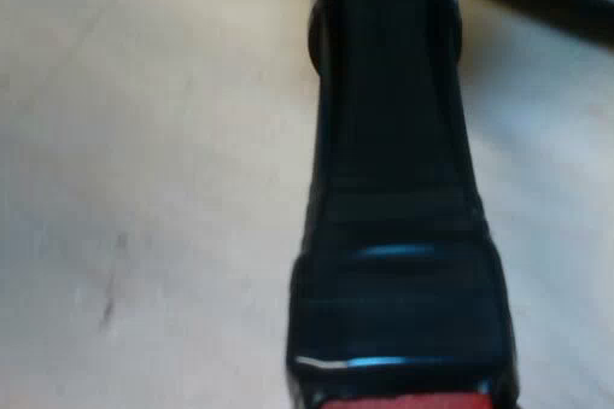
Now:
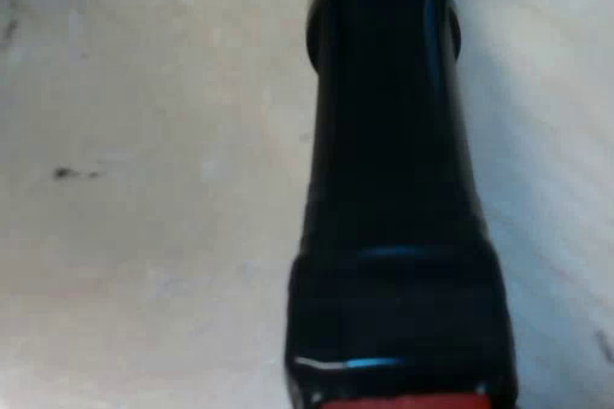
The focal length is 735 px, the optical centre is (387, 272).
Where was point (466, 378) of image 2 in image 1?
on the gripper
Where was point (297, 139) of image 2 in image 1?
hidden
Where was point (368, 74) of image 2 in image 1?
moved
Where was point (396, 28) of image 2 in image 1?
moved
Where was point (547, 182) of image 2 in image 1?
[537, 407]
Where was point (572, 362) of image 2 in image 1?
out of view
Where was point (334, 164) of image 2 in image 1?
on the gripper
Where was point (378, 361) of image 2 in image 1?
moved
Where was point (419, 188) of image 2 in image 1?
moved
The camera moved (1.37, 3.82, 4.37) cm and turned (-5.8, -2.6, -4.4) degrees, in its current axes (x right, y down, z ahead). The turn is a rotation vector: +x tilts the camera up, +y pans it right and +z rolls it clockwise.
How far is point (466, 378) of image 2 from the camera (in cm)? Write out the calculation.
Same point in image 1: it moves with the camera, so can't triangulate
Depth by eye ~ 8.3 cm
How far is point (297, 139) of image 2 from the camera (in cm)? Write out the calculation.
Same point in image 1: hidden, so can't triangulate
Depth by eye ~ 15.8 cm
